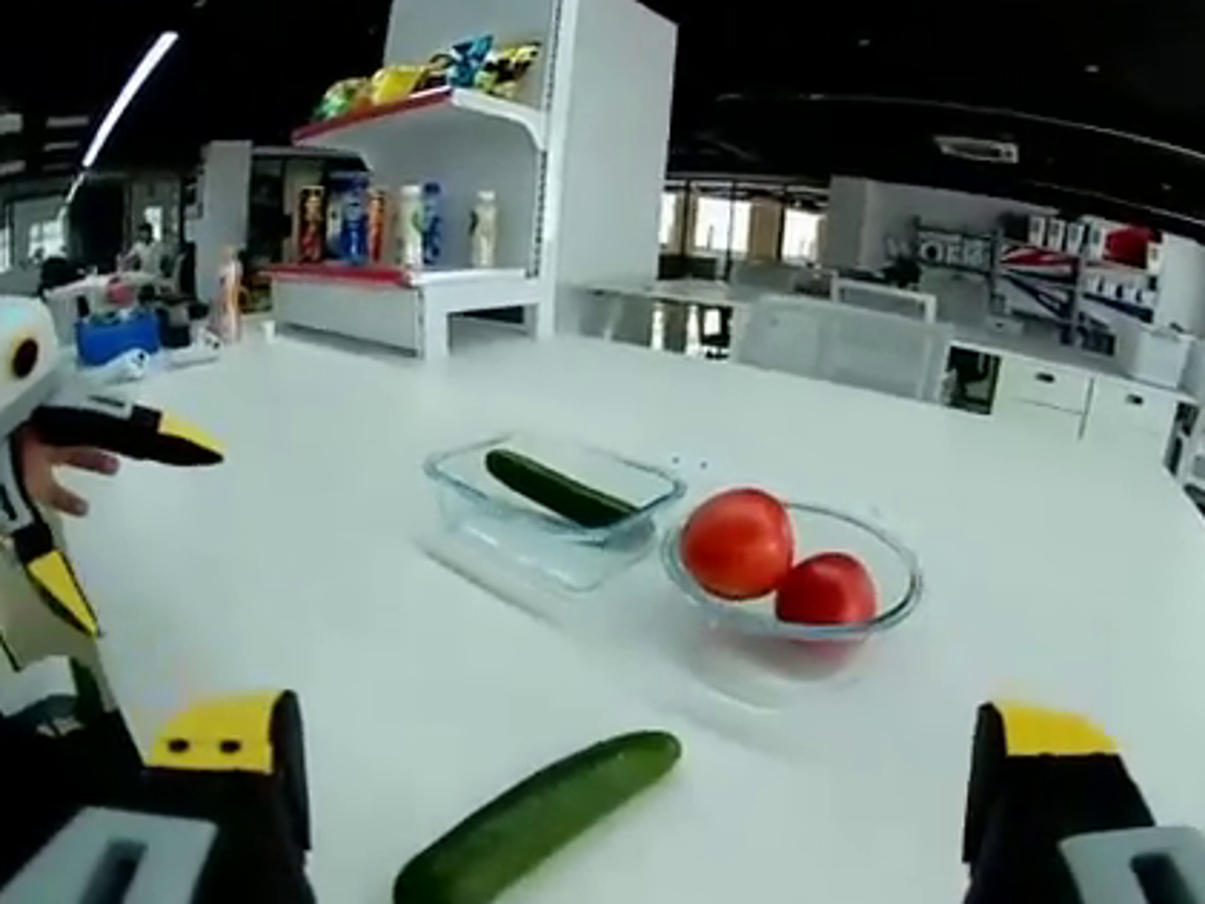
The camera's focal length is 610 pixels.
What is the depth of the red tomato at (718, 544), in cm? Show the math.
Real size ~ 6.9 cm
Edges: (679, 544), (791, 544)
Apparent size = 791 - 679 = 112 px
Distance = focal length * real size / apparent size = 610 * 6.9 / 112 = 37.6 cm
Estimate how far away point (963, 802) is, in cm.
23.3
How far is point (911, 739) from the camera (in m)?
0.284
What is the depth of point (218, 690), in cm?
26.7
